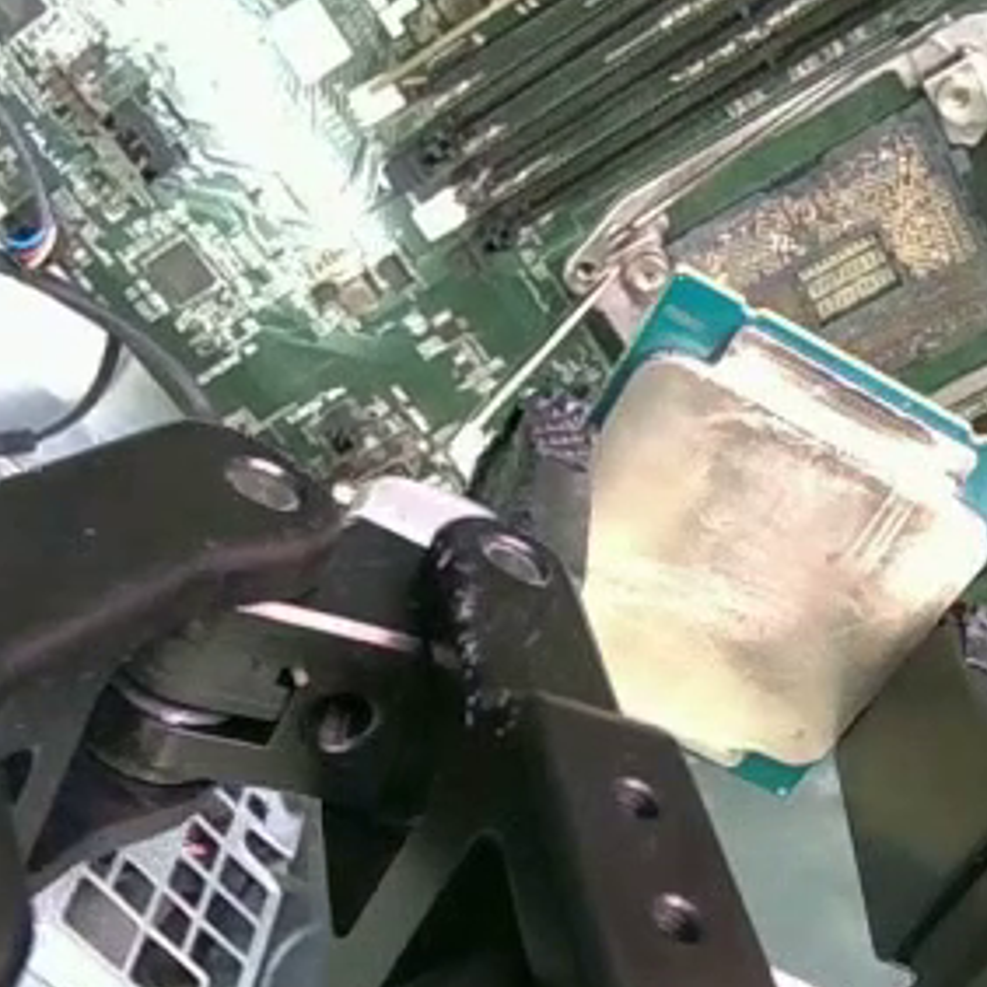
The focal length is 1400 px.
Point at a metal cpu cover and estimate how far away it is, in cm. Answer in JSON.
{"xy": [792, 512], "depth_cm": 14.2}
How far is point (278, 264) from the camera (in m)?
0.292
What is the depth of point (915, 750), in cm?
14.4
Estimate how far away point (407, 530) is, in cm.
12.1
